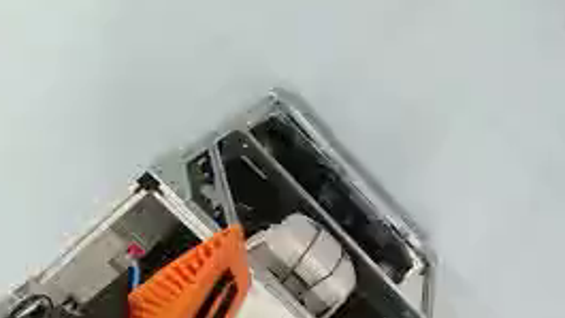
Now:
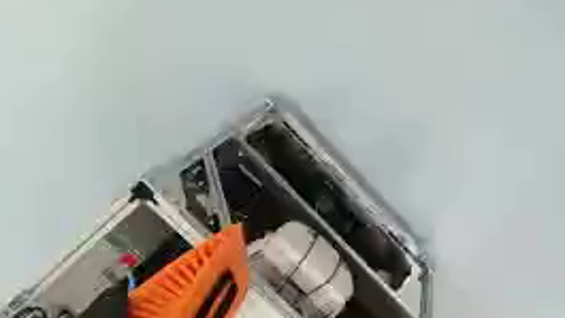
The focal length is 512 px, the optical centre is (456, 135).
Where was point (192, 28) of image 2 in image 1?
[184, 34]
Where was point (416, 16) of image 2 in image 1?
[406, 22]
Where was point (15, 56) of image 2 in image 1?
[10, 60]
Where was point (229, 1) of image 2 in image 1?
[220, 6]
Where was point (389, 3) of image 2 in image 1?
[378, 9]
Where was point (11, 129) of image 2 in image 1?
[6, 131]
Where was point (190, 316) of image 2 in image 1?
on the gripper
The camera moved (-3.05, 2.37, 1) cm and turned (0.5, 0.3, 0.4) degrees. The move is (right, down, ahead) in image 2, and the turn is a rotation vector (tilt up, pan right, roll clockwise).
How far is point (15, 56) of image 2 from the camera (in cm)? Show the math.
Same point in image 1: (10, 60)
Lens distortion: too large to triangulate
Depth by eye ~ 112.3 cm
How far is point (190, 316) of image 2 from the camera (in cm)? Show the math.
Same point in image 1: it moves with the camera, so can't triangulate
Depth by eye ~ 13.8 cm
